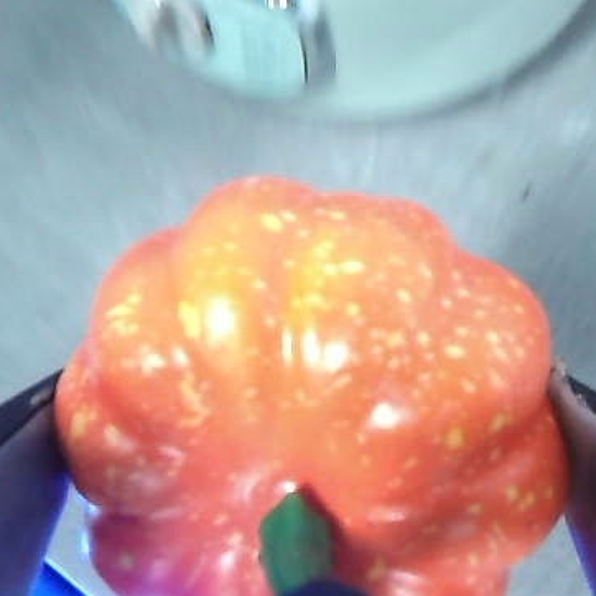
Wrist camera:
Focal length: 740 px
tool tip to the pumpkin located at [308, 415]: 3.7 centimetres
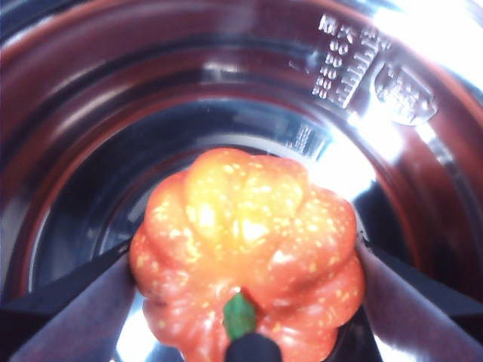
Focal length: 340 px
tool tip to the pumpkin located at [246, 256]: 3.7 centimetres
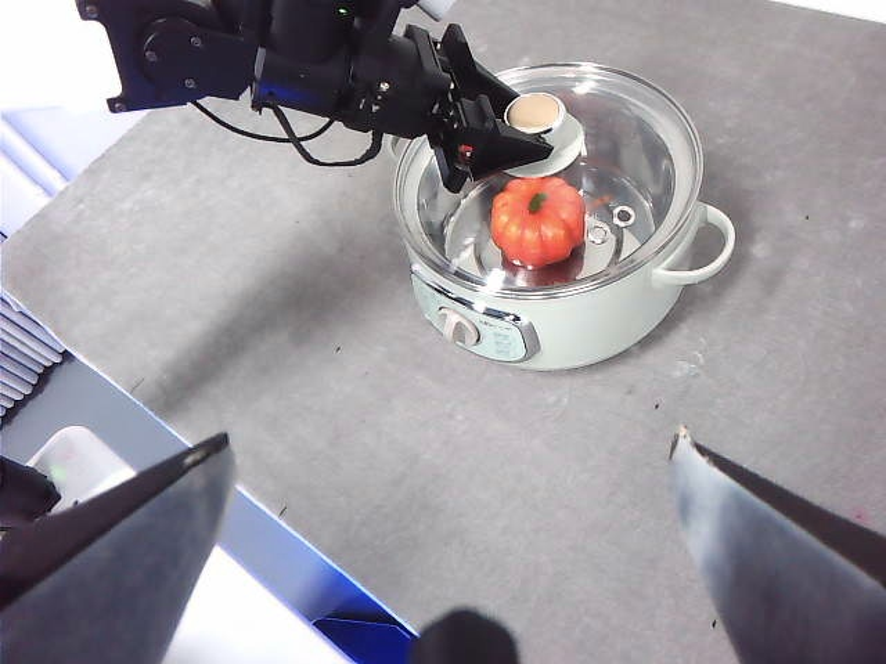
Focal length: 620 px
tool tip to the pumpkin: 39.0 centimetres
